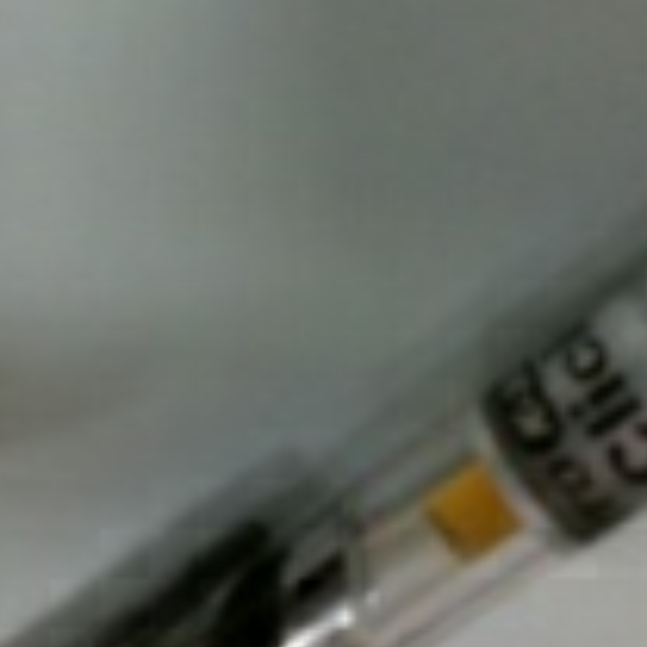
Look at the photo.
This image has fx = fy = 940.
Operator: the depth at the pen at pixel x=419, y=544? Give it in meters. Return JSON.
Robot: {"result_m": 0.064}
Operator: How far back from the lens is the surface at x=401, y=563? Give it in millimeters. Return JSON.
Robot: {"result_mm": 64}
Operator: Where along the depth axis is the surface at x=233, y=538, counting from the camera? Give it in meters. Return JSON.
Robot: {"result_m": 0.069}
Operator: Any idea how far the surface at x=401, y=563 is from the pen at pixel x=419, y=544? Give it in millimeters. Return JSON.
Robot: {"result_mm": 2}
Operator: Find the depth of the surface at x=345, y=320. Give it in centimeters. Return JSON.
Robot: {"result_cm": 6.4}
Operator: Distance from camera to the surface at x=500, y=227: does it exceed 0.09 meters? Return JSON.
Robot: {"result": false}
